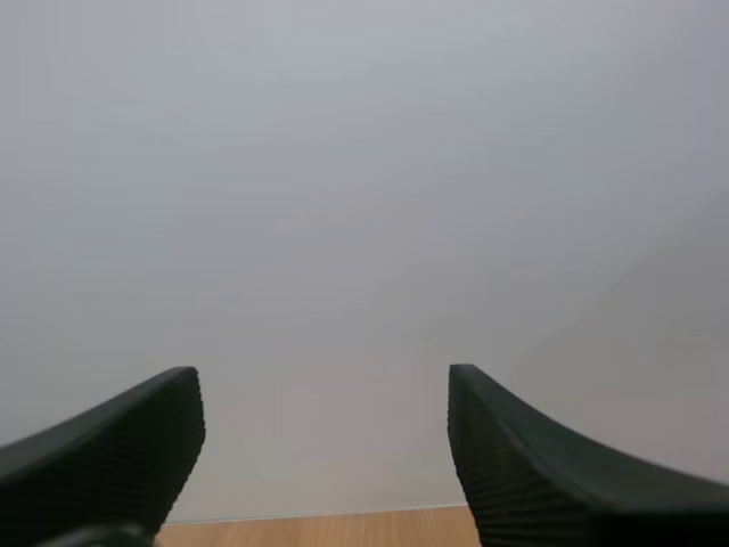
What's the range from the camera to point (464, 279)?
40.0 cm

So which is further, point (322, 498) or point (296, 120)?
Point (322, 498)

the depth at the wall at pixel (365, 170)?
37.7 cm

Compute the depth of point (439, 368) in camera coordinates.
42.3 cm

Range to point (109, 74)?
36.0 cm

